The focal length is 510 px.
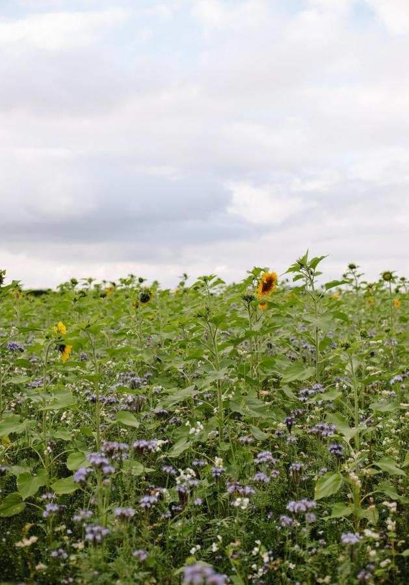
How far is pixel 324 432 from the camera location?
4.14m

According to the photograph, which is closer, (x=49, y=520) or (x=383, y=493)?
(x=49, y=520)

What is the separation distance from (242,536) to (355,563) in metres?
0.71

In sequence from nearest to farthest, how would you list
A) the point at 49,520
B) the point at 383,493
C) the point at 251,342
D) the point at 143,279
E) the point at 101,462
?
1. the point at 101,462
2. the point at 49,520
3. the point at 383,493
4. the point at 251,342
5. the point at 143,279

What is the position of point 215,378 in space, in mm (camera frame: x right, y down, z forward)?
(82, 643, 3795)

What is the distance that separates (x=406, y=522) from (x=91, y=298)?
702 cm

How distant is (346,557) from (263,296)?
11.2 feet

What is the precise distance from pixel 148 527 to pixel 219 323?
1633 mm

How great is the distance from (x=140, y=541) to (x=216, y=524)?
1.73 feet

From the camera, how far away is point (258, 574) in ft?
9.53

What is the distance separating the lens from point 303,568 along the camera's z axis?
2.99 metres

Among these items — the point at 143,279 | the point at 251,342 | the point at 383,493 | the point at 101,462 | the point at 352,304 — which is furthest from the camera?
the point at 352,304

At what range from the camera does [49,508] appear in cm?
317

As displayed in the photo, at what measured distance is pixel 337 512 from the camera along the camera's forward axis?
128 inches

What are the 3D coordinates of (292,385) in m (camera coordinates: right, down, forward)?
(1.17, 1.24, 6.77)

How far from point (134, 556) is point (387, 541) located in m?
1.78

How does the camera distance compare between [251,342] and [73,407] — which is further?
[251,342]

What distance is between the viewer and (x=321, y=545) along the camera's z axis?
3377mm

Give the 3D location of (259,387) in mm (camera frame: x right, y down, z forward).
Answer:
(535, 917, 4930)

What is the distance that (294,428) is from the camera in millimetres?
4887

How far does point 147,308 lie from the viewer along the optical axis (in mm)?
7211

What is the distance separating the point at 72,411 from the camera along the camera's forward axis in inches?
207

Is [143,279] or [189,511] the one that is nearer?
[189,511]
